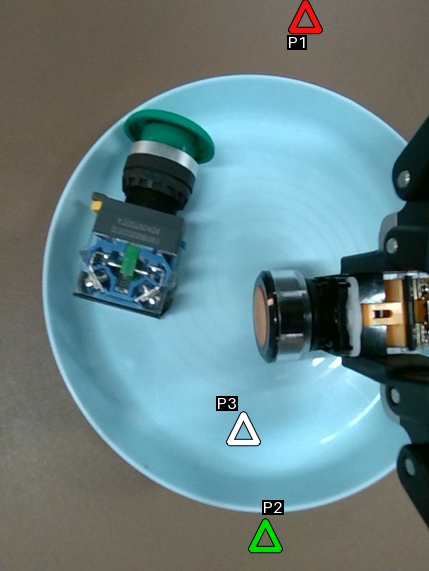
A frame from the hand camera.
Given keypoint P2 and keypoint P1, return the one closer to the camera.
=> Keypoint P2 is the nearer one.
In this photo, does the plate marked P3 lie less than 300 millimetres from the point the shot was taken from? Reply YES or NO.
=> YES
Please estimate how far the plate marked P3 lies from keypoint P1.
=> ~213 millimetres
